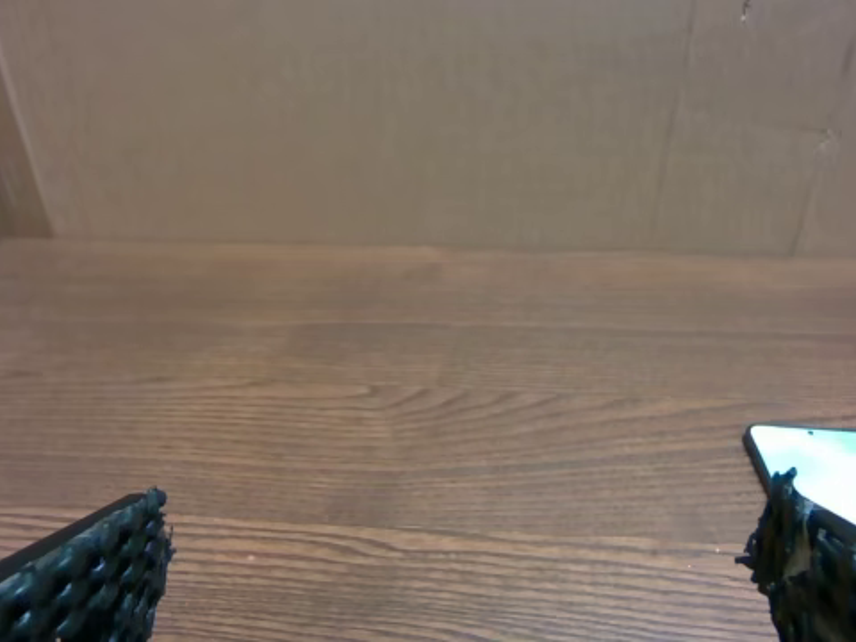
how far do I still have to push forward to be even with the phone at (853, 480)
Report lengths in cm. around 17.4 cm
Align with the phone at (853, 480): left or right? right
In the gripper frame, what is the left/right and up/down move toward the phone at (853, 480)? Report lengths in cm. 22.4 cm to the right, 14.4 cm down
